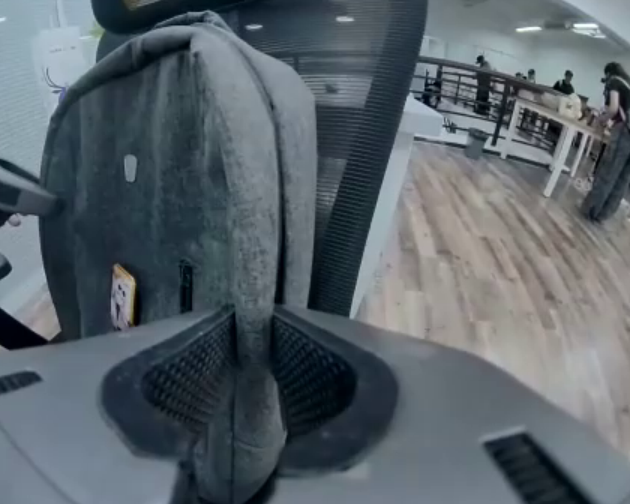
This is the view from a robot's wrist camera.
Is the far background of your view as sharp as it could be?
No, it's rather soft and blurry
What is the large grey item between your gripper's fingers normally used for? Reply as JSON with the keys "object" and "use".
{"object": "backpack", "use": "carrying belongings on the back"}
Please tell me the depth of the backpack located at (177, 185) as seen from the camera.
~11.8 cm.
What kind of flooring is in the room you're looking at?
Light wood-look planks
